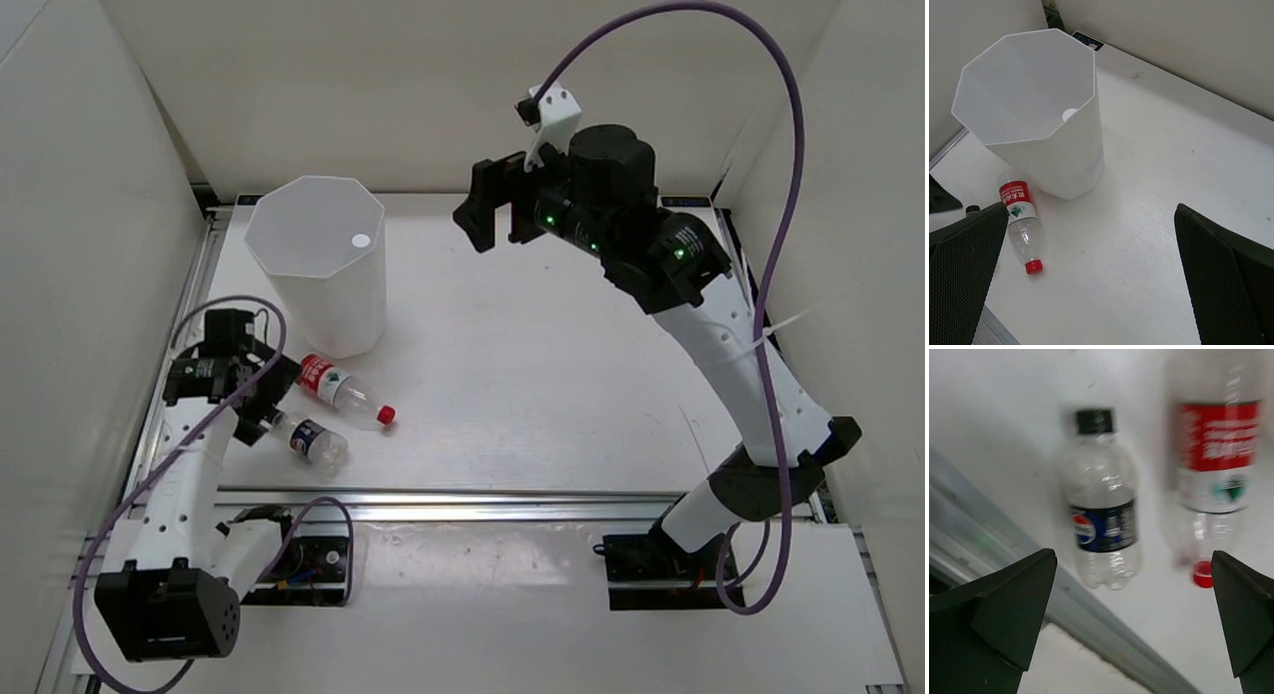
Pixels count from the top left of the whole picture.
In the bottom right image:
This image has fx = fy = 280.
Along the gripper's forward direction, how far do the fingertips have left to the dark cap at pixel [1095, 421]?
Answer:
Estimated 0.124 m.
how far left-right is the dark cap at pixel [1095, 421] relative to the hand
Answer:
About 0.033 m to the left.
